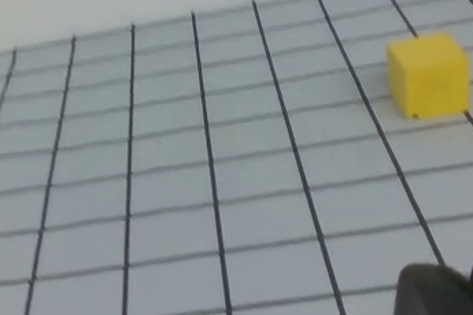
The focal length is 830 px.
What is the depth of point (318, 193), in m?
0.430
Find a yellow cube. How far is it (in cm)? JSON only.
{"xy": [428, 66], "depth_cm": 45.2}
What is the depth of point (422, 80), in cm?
45.6
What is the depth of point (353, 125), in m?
0.478
